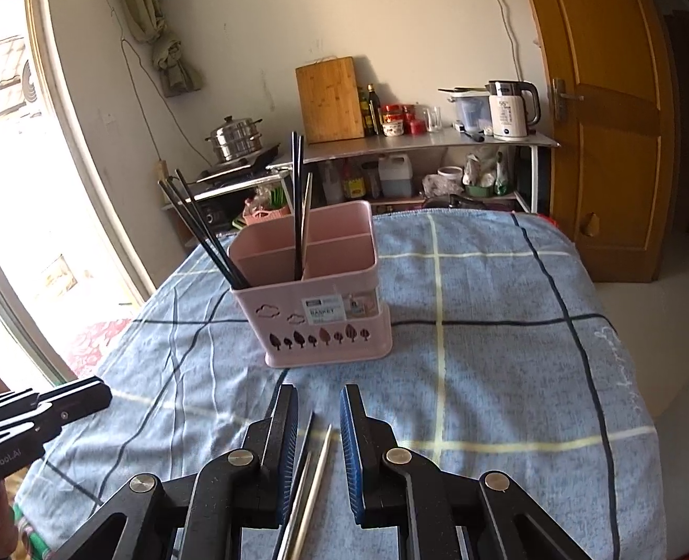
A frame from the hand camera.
The additional distance from the camera to the surface at <514, 171>, beyond the metal shelf @ <423, 144>, is 23.2 centimeters.
In this image, the depth of the pink divided utensil holder @ <318, 324> is roughly 32.2 centimeters.
As far as I can tell, the blue checked tablecloth @ <501, 361> is 29.1 centimeters from the camera.
Looking through the camera, the surface at <384, 343> is about 34.0 centimeters away.
